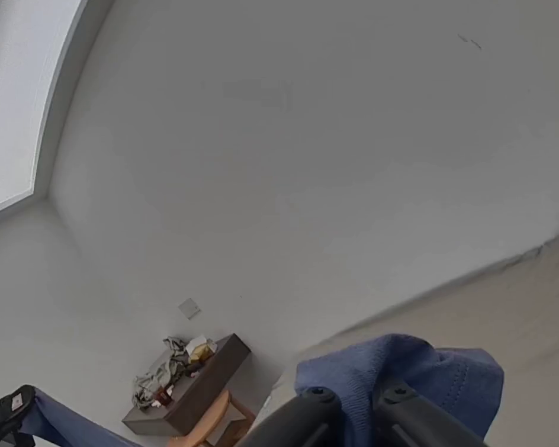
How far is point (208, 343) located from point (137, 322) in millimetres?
913

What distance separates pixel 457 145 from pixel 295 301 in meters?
0.92

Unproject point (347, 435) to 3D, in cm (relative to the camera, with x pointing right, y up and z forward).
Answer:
(1.8, -6.3, 8.6)

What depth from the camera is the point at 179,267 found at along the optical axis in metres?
1.74

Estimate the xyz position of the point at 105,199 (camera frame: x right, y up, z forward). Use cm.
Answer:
(-103.4, 14.3, 185.7)

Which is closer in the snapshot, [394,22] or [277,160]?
[394,22]

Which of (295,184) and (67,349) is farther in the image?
(67,349)

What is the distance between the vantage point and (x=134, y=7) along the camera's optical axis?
1236 millimetres

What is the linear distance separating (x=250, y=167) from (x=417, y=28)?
751mm

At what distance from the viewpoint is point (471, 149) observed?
2.770ft

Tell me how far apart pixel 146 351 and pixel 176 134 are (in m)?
1.63

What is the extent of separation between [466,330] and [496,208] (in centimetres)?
38.4

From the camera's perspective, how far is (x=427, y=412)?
0.233 ft

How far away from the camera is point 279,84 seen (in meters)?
1.06

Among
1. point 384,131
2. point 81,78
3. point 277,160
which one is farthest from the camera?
point 81,78

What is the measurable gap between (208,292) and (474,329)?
1.29 m

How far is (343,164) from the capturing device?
1070 mm

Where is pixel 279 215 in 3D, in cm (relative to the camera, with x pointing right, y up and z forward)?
(0.0, 2.9, 128.2)

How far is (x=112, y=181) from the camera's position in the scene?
175.2 centimetres

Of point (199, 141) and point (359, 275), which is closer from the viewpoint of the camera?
point (359, 275)

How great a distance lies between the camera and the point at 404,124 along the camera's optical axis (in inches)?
36.08

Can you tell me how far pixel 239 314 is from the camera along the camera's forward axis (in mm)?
1665

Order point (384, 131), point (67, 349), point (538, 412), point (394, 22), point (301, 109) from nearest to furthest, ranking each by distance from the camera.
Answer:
1. point (538, 412)
2. point (394, 22)
3. point (384, 131)
4. point (301, 109)
5. point (67, 349)
